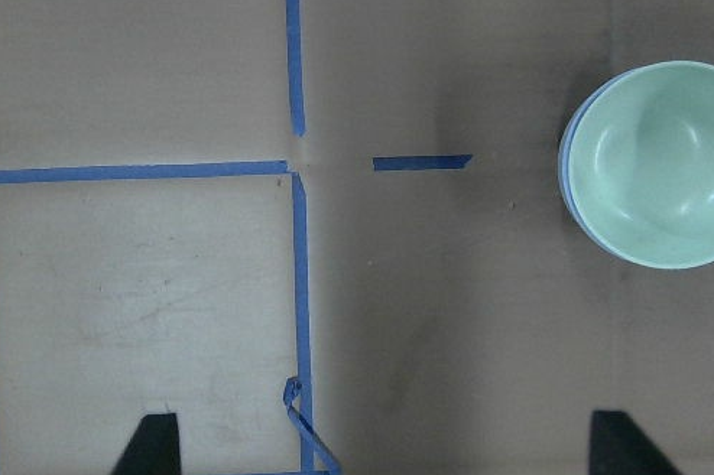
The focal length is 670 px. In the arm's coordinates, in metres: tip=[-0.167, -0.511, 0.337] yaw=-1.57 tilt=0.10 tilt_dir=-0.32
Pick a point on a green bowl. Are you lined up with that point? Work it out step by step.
Green bowl: at (671, 158)
Spot straight below the gripper: (343, 249)
Gap right in the picture ≈ 0.236 m
Gap up in the picture ≈ 0.063 m
Picture right, in the arm's axes = (cos(yaw), sin(yaw)) = (cos(-1.57), sin(-1.57)) = (0.001, -1.000)
Picture up, in the arm's axes = (-sin(yaw), cos(yaw)) = (1.000, 0.001)
Move = gap right × picture right + gap up × picture up = 0.236 × (0.001, -1.000) + 0.063 × (1.000, 0.001) = (0.063, -0.236) m
Target = tip + move = (-0.167, -0.511) + (0.063, -0.236) = (-0.104, -0.747) m
Length of the move = √(0.063² + (-0.236)²) = 0.244 m
Lined up (within 0.02 m)? 0.244 ≥ 0.02, so no
